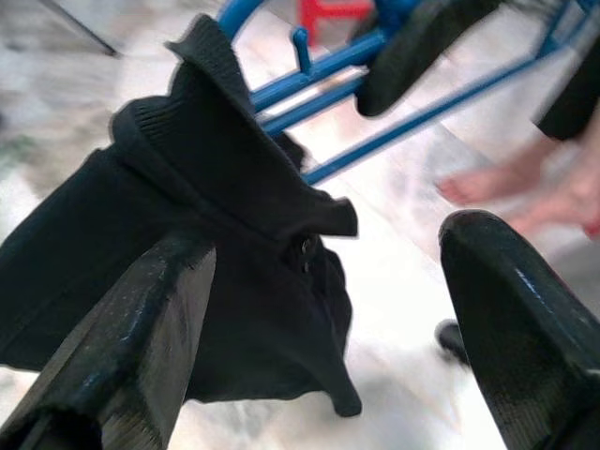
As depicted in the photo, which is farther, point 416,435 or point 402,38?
point 416,435

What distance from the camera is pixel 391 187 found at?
917 mm

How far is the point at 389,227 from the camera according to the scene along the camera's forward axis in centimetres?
87.7

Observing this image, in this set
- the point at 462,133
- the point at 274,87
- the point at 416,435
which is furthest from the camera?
the point at 462,133

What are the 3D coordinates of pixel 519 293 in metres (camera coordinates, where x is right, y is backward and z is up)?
(0.038, -0.066, -0.012)

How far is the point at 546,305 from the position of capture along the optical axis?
63 millimetres

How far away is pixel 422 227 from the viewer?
34.25 inches

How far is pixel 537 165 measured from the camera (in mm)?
846

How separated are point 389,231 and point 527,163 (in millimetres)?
341

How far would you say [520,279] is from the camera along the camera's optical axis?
2.67 inches

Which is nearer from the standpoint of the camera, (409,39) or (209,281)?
(209,281)

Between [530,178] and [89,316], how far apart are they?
0.976 meters

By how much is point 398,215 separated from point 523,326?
2.767 feet

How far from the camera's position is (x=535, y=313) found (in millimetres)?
63

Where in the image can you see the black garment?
[217, 235]

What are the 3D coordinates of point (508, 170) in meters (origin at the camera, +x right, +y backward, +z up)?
(0.474, -0.872, 0.124)

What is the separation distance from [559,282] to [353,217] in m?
0.124

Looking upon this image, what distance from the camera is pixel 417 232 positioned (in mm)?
864
